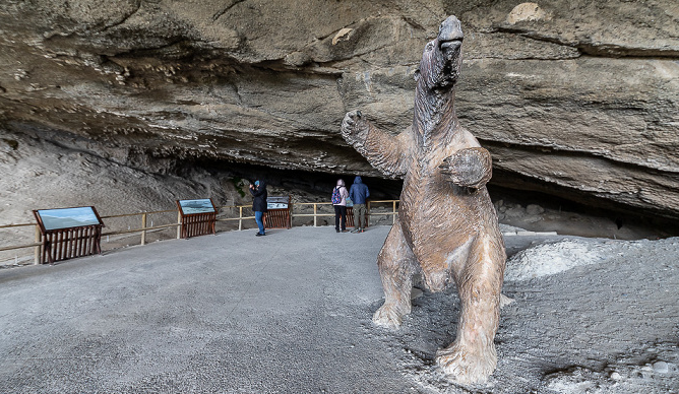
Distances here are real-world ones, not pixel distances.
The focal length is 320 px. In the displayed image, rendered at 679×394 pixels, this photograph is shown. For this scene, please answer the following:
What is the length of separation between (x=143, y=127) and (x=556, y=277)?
8173mm

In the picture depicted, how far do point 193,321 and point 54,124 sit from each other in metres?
8.52

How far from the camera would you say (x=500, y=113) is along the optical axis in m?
4.52

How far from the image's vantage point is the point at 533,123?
446 centimetres

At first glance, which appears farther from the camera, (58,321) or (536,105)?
(536,105)

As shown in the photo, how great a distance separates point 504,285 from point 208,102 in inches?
223

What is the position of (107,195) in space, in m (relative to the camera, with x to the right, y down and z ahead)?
(-5.92, -0.04, 8.28)

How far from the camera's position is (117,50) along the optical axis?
4.52 meters

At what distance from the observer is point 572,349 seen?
1.69 m

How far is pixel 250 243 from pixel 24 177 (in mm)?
6267

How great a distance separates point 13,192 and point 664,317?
1059 centimetres

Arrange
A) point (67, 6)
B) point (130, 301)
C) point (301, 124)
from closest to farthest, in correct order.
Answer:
point (130, 301)
point (67, 6)
point (301, 124)

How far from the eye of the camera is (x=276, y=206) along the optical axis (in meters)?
7.93

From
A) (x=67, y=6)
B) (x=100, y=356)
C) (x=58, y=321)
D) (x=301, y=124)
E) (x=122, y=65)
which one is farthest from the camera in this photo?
(x=301, y=124)

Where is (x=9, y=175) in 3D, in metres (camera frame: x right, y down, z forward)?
(-7.49, -0.50, 7.41)

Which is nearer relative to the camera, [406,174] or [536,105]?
[406,174]

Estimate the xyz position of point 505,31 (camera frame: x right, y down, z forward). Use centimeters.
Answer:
(193, -191, 367)

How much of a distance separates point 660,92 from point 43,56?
8.04 meters

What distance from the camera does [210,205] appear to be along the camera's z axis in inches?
260

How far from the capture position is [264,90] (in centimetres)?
552

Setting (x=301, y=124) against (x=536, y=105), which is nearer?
(x=536, y=105)

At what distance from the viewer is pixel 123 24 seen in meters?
3.98

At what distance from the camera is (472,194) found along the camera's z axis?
68.3 inches
